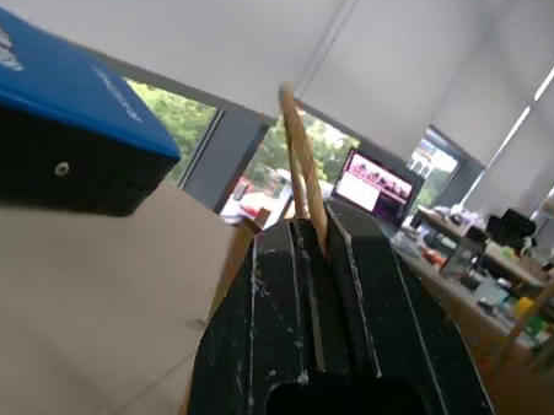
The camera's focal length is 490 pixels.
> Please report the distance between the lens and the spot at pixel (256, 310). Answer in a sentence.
In this image, the depth of the spot at pixel (256, 310) is roughly 6.4 centimetres.
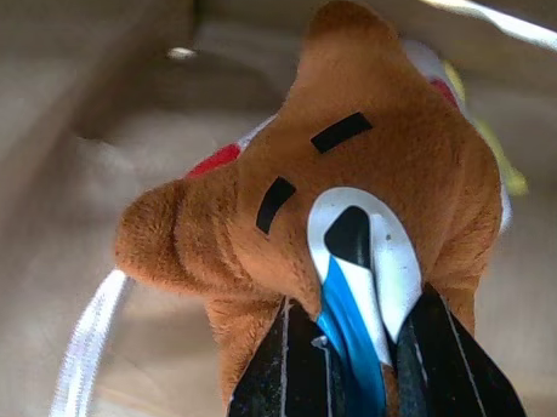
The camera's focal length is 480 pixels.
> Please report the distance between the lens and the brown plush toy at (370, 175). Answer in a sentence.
In this image, the depth of the brown plush toy at (370, 175) is roughly 8.2 centimetres.
